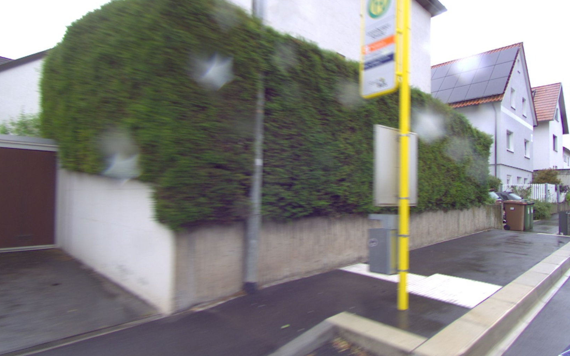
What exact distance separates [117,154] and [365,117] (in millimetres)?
3828

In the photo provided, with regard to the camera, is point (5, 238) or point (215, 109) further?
point (5, 238)

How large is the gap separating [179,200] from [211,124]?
863 mm

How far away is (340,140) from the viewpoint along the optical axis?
5434 mm

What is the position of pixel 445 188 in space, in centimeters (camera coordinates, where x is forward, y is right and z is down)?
(814, 378, 22)

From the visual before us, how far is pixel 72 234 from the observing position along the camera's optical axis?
6.89 metres

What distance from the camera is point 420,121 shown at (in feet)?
23.4

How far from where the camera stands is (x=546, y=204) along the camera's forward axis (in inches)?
678

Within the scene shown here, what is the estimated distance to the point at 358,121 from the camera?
18.8 ft

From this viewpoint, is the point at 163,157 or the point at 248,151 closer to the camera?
the point at 163,157

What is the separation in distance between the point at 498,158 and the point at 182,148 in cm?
2102

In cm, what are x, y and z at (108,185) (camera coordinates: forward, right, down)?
(544, -273, 11)

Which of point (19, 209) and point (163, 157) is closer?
point (163, 157)

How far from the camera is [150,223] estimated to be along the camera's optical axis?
4227mm

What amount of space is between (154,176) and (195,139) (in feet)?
2.17

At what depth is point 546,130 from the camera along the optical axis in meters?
29.1

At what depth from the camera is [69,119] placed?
6.25 m

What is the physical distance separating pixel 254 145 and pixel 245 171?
340 millimetres

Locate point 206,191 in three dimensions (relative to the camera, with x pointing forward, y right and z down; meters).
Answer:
(3.90, -0.87, 0.15)

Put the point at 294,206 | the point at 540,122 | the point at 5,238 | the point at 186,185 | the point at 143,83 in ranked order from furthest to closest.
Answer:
the point at 540,122, the point at 5,238, the point at 294,206, the point at 143,83, the point at 186,185

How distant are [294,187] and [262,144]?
0.78m

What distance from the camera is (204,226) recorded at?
13.3 feet

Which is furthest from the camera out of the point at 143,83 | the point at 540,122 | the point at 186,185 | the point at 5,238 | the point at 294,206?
the point at 540,122
